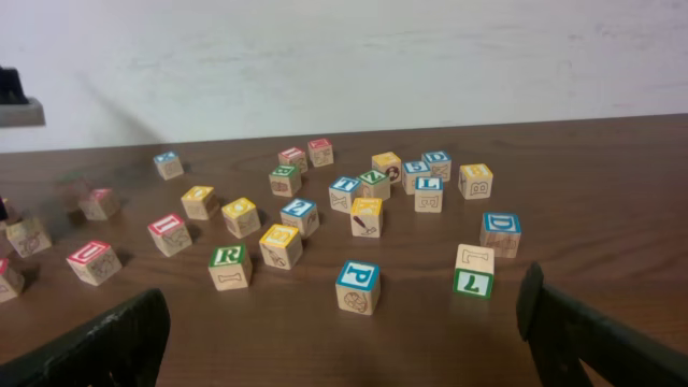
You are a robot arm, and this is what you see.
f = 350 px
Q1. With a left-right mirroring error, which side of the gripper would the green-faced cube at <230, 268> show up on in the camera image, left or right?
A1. Right

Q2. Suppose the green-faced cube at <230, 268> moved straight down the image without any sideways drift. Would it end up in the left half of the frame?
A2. Yes

